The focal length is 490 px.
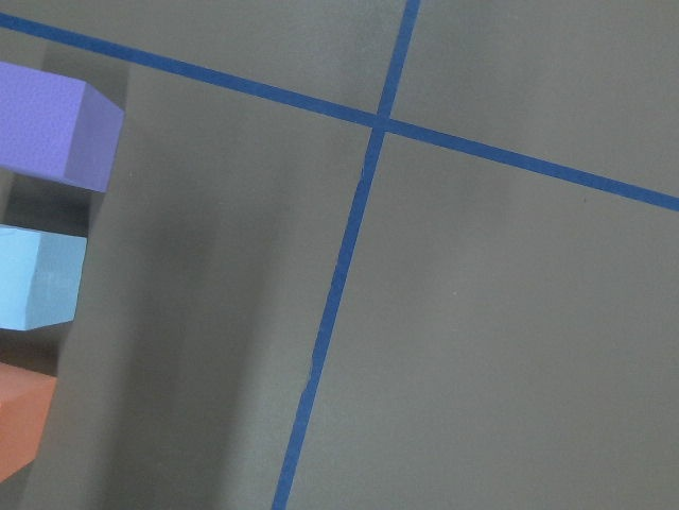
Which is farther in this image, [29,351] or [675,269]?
[675,269]

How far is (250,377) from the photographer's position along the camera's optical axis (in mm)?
359

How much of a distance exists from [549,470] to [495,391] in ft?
0.238

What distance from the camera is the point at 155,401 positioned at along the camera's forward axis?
0.355 meters

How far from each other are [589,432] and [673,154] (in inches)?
8.78

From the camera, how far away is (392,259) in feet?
1.198

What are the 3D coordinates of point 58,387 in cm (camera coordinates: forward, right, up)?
(35.2, -20.3, -9.7)

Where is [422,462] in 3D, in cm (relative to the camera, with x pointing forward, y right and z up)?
(36.4, 6.2, -15.6)

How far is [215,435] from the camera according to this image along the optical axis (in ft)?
1.172

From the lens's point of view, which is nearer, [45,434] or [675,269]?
[45,434]

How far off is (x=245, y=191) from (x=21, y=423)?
0.699 ft

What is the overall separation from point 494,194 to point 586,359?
0.469 ft

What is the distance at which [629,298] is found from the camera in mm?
373

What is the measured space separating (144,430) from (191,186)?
18.1 cm

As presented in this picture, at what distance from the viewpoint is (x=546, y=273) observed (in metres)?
0.371

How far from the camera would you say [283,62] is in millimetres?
363

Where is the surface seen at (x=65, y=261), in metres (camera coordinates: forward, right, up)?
(0.324, -0.182, -0.006)

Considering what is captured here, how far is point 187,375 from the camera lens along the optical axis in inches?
14.05

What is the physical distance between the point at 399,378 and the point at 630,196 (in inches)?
8.87

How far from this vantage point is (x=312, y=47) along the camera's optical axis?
364mm
